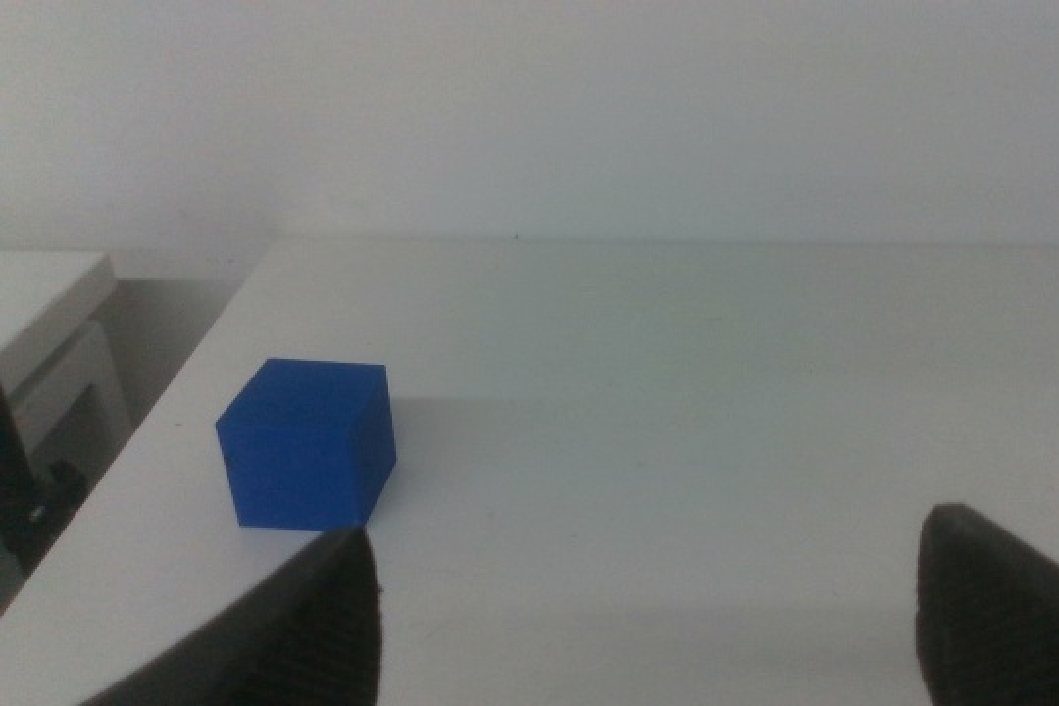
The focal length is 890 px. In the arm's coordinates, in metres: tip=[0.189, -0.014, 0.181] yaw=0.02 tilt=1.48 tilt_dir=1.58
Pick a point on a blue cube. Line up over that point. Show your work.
Blue cube: at (306, 442)
Spot straight below the gripper: below the picture
Offset right in the picture ≈ -0.122 m
Offset up in the picture ≈ 0.200 m
Picture right, in the arm's axes = (cos(yaw), sin(yaw)) = (cos(0.02), sin(0.02)) = (1.000, 0.020)
Picture up, in the arm's axes = (-sin(yaw), cos(yaw)) = (-0.020, 1.000)
Move = offset right * picture right + offset up * picture up = -0.122 * (1.000, 0.020) + 0.200 * (-0.020, 1.000) = (-0.126, 0.198) m
Target = tip + move = (0.189, -0.014) + (-0.126, 0.198) = (0.063, 0.184) m
Length of the move = sqrt((-0.126)^2 + 0.198^2) = 0.235 m
Lined up already (within 0.02 m)? 0.235 >= 0.02, so no
